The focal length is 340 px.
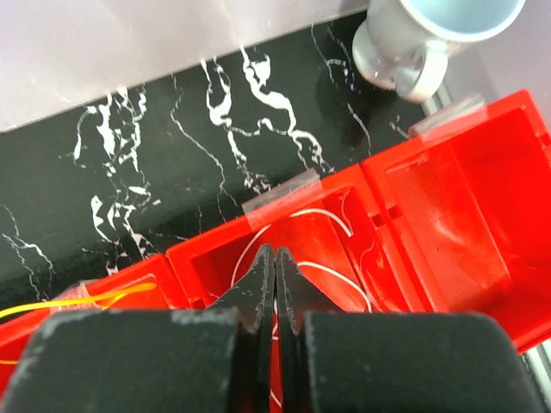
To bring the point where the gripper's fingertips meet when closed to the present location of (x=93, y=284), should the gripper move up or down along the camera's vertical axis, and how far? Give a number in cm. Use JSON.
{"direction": "down", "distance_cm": 1.9}

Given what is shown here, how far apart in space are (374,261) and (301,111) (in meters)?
0.134

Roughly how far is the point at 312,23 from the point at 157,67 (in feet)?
0.432

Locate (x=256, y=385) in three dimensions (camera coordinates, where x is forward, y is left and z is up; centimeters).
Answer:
(6.0, 0.4, -3.2)

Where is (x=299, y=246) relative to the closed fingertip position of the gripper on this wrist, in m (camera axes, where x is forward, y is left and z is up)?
(0.115, -0.018, -0.009)

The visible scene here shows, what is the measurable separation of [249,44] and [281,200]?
15.7cm

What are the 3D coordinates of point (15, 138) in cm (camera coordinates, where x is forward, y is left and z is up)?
(24.8, 19.6, 5.4)

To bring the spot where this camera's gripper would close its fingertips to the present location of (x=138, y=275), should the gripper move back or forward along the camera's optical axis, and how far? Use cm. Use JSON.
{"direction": "forward", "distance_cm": 2.9}

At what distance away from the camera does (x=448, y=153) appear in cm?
28.1

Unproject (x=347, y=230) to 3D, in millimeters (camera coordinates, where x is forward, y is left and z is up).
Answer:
(230, -47, -14)

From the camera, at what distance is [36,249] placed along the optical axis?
24.5cm

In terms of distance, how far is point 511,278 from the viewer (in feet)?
0.920

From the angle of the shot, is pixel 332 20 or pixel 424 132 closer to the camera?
pixel 424 132

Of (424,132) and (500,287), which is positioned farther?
(500,287)

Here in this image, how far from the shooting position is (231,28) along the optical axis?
0.241m

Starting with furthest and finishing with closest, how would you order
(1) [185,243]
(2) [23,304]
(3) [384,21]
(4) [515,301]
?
(4) [515,301] → (2) [23,304] → (3) [384,21] → (1) [185,243]

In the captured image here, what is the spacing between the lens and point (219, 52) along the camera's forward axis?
26.3 centimetres

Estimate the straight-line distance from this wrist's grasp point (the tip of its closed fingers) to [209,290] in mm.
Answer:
67

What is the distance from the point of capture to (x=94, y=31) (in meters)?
0.191

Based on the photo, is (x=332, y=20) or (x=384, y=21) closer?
(x=384, y=21)

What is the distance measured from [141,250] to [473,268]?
10.58 inches

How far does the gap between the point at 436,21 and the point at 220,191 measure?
0.196 m

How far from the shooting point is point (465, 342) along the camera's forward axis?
0.106 ft

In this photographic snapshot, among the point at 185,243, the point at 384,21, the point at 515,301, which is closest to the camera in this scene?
the point at 185,243

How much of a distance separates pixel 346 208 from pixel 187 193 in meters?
0.121

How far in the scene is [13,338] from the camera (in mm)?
167

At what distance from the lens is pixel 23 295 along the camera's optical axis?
0.243 meters
